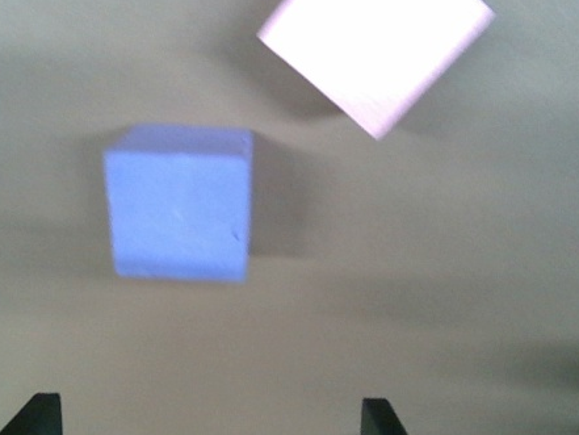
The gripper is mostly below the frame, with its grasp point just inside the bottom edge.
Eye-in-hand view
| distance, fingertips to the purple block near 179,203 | 9.4 centimeters |
